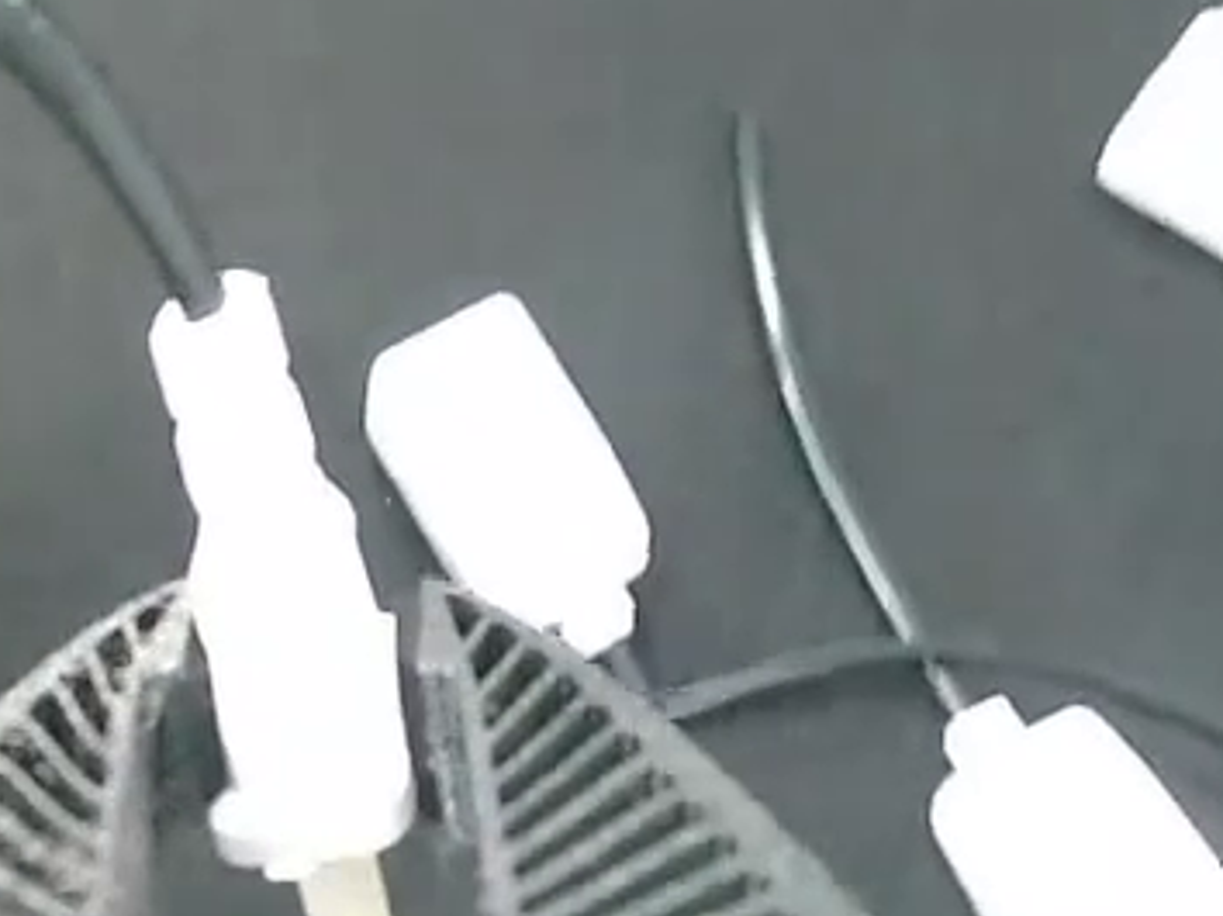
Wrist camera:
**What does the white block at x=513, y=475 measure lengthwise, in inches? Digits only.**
2.4

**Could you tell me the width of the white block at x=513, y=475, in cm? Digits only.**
3.3

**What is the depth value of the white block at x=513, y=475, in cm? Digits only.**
24.7

